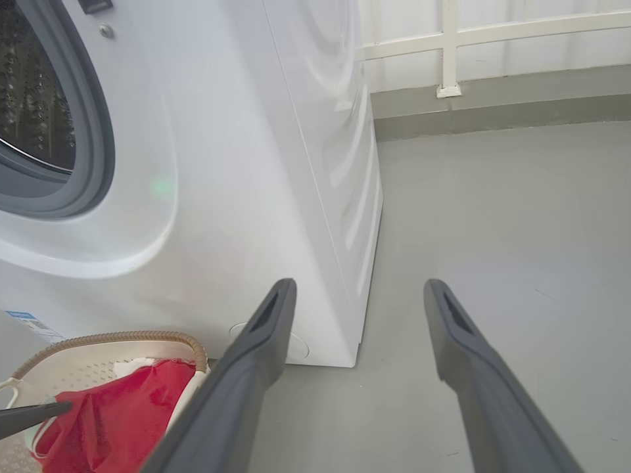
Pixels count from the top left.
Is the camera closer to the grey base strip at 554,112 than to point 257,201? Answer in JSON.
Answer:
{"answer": false}
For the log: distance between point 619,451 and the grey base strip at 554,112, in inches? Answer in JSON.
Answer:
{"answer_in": 29.9}
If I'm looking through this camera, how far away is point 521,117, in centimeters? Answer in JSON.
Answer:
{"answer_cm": 75.8}
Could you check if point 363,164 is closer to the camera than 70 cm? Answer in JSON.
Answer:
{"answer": true}
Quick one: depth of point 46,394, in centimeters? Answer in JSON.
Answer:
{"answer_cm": 43.7}
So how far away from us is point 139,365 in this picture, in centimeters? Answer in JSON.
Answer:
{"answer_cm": 42.7}
